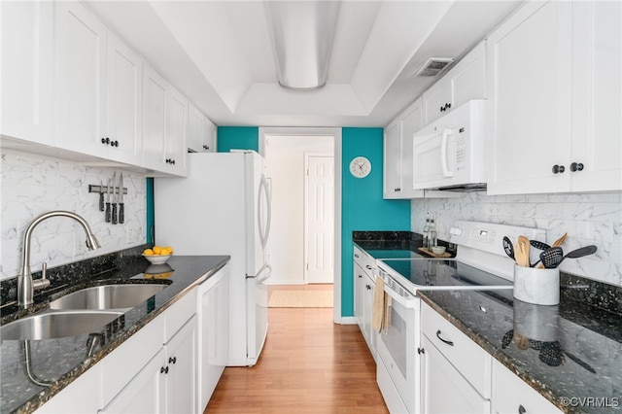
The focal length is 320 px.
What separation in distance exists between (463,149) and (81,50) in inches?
71.2

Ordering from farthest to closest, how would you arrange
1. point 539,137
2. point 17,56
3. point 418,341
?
point 418,341 → point 539,137 → point 17,56

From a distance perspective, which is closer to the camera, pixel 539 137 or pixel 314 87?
pixel 539 137

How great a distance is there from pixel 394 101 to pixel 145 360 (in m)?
2.49

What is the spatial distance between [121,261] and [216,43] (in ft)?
5.28

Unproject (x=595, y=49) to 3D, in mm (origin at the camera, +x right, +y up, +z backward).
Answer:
(902, 501, -1022)

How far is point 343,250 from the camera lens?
377 cm

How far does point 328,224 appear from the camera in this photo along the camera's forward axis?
5.54 metres

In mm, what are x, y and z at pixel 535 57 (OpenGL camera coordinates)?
(892, 594, -1282)

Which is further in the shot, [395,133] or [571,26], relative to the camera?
[395,133]

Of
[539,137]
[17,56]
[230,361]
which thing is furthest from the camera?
[230,361]

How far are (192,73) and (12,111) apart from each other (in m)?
1.25

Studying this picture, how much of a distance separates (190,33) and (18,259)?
4.59 ft

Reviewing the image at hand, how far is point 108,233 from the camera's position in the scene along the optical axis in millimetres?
2133

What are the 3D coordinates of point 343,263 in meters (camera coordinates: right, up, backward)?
(0.38, -0.67, -3.77)

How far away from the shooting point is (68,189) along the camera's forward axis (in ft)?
5.76

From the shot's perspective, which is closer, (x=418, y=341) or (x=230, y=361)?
(x=418, y=341)

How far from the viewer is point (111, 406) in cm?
102

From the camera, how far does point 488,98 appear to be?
1.59 metres

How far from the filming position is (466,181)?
1638 millimetres

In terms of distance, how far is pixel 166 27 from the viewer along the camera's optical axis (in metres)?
1.55

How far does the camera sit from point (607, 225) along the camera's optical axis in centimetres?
128

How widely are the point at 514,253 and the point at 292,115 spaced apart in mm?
2308
